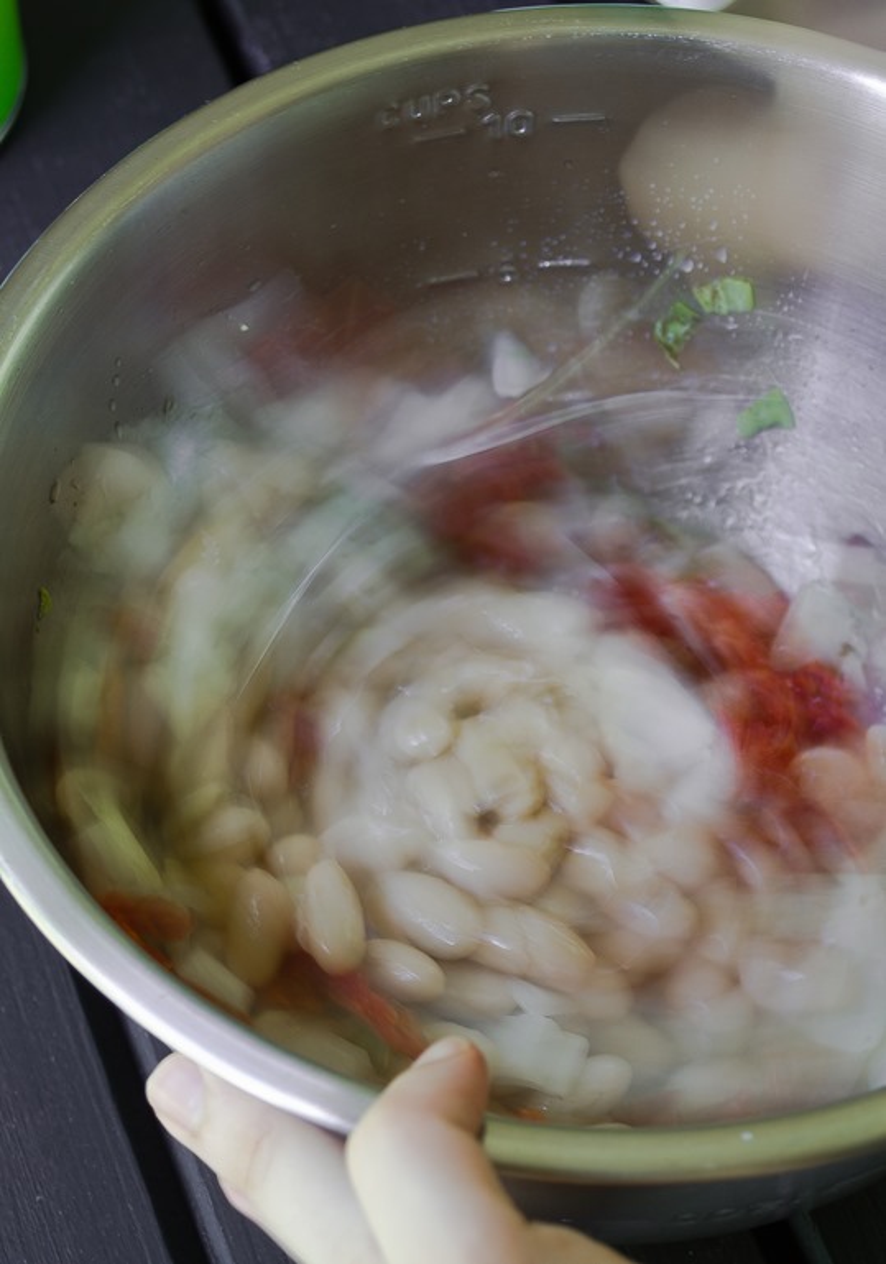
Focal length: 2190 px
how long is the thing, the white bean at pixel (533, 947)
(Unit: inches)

0.7in end to end.

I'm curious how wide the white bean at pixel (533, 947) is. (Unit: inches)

The white bean at pixel (533, 947): about 0.4in.

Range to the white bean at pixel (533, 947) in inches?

I'd say 13.4in.

